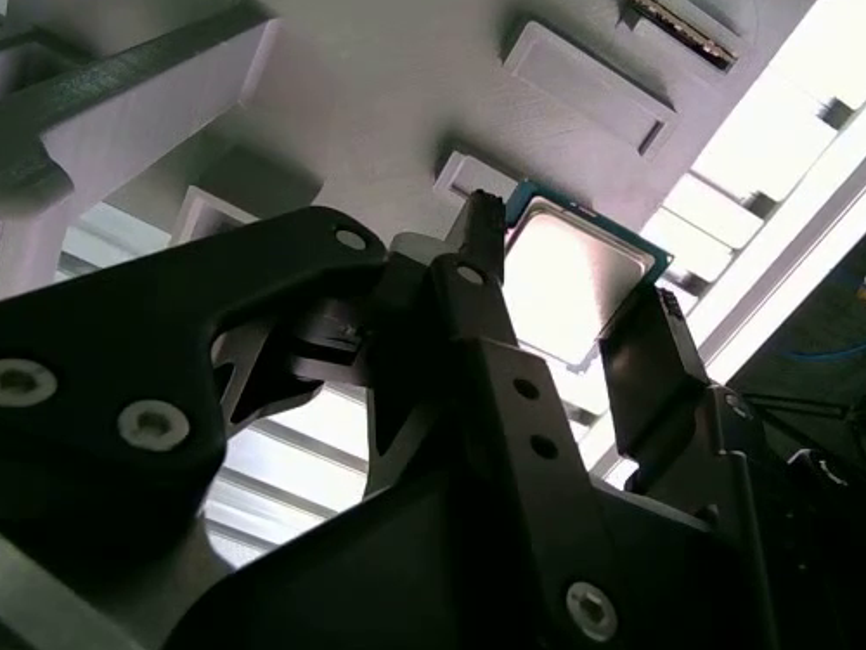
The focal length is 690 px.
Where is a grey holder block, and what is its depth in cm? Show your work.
Location: (542, 59)
Edge pixels: (516, 42), (665, 137)
Size in the image = √((665 − 516)² + (137 − 42)²) = 177 px
Actual size ≈ 5.7 cm
Distance = focal length × actual size ÷ size in the image = 690 × 5.7 ÷ 177 = 22.2 cm
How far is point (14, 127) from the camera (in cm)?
11.2
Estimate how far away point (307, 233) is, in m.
0.107
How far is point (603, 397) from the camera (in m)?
0.305
